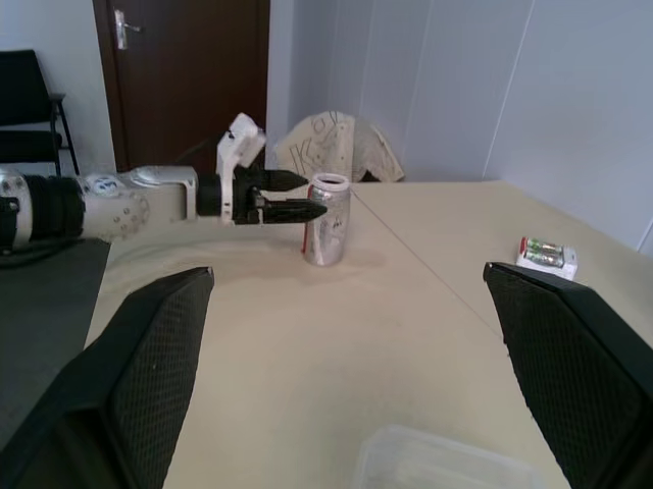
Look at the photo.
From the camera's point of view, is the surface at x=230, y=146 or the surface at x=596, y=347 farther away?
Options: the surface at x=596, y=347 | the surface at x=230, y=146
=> the surface at x=230, y=146
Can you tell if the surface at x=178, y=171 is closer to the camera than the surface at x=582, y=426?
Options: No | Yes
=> No
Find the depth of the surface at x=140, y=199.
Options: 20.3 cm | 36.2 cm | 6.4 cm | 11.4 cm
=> 36.2 cm
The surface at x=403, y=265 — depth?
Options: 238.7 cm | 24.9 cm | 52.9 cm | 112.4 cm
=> 52.9 cm
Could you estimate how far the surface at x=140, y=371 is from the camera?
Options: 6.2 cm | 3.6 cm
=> 6.2 cm
